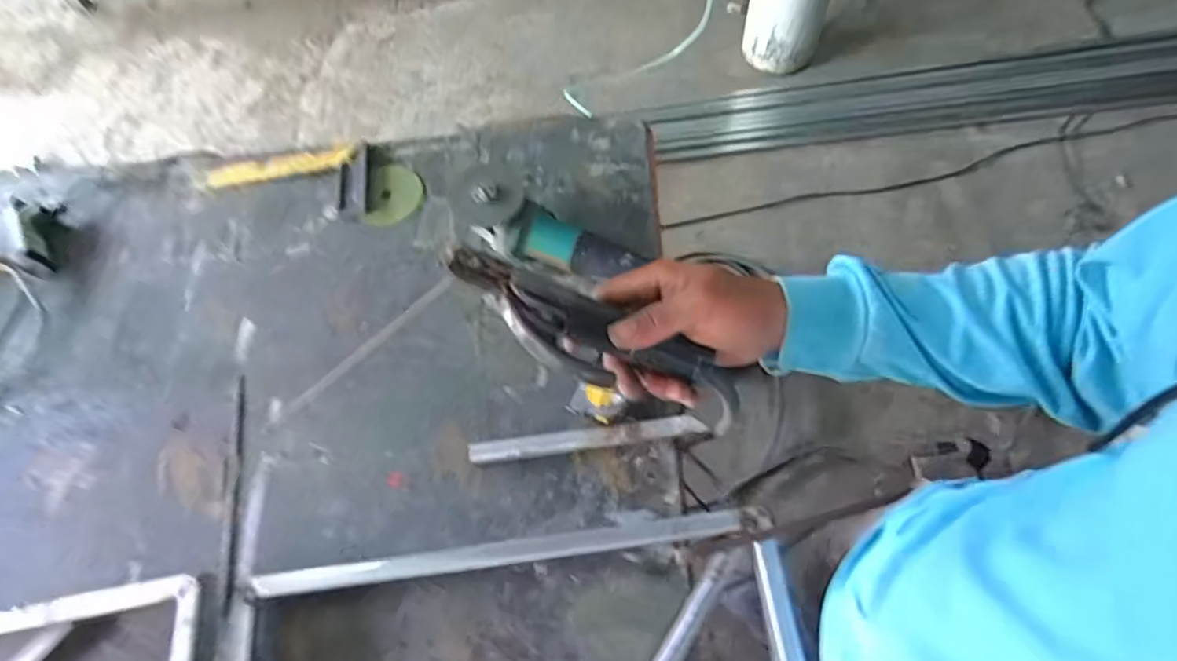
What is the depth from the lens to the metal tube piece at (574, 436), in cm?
71.5
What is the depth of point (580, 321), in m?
0.372
